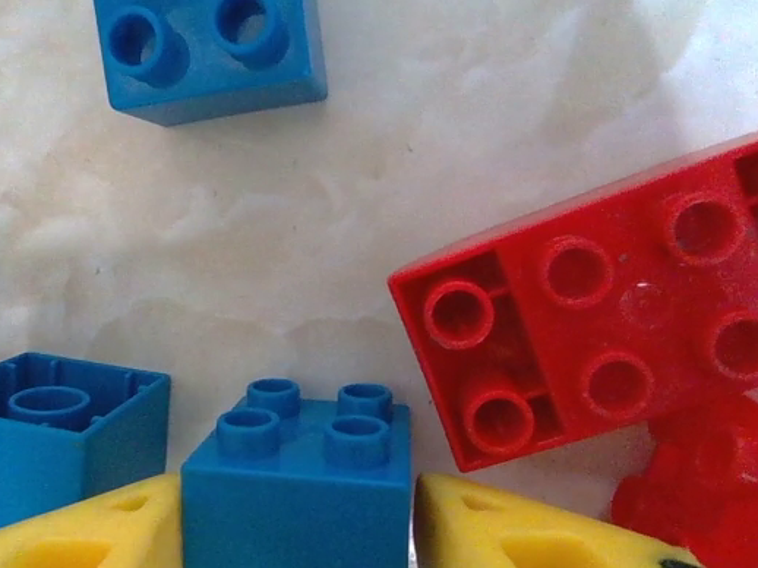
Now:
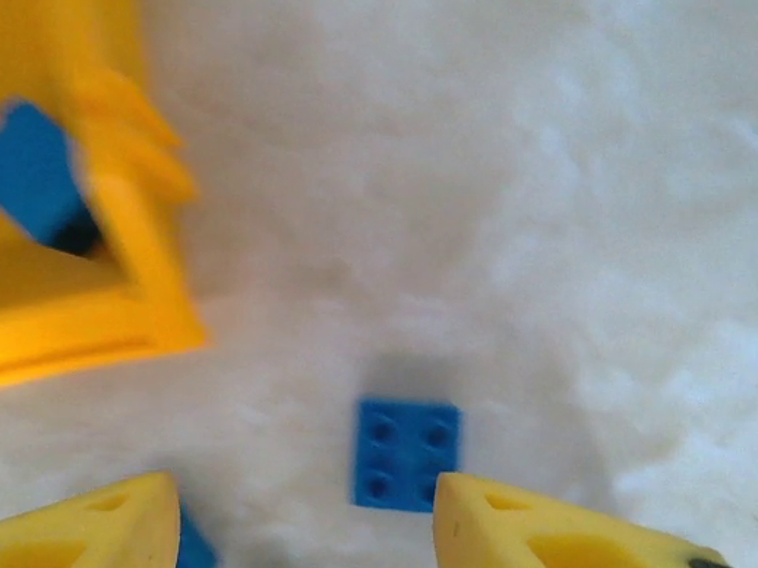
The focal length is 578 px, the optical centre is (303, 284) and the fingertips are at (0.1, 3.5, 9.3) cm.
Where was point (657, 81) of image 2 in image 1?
out of view
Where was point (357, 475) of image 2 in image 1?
[98, 28]
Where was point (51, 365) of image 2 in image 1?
out of view
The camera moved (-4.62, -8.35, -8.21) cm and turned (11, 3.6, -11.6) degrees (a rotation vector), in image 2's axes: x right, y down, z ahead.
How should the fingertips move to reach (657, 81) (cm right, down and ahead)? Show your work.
In image 1: out of view, so can't triangulate
Depth ≈ 19.1 cm
Right of the camera ≈ 11.9 cm
Down from the camera ≈ -6.8 cm
From the fingertips = (right, down, depth) - fingertips = (11.9, -6.8, 19.1) - (0.1, 3.5, 9.3) = (11.8, -10.3, 9.8) cm
Would closing now pinch that exact spot? no
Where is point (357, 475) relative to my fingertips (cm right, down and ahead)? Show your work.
In image 1: (98, 28)
Lens distortion: small
With the camera's turn undone = (98, 28) rotated by (-11, -3.6, 11.6) degrees = (115, 110)
Parallax in y = 110 - 475 = -365 px
Pixels from centre = 110 - 284 = -174 px
Depth = (focal length * move down - pixels from centre * move ahead) / parallax = (578 * (-8.35) - (-174) * (-8.21)) / (-365) = (-4826.3 - 1428.54) / (-365) = -6254.84 / (-365) = 17.1 cm
Right of the camera = (x - centre x) * depth / focal length = (357 - 303) * 17.1 / 578 = 1.6 cm
Down from the camera = (y - centre y) * depth / focal length = (475 - 284) * 17.1 / 578 = 5.7 cm
From the fingertips = (right, down, depth) - fingertips = (1.6, 5.7, 17.1) - (0.1, 3.5, 9.3) = (1.5, 2.2, 7.8) cm
Would closing now pinch that exact spot? no
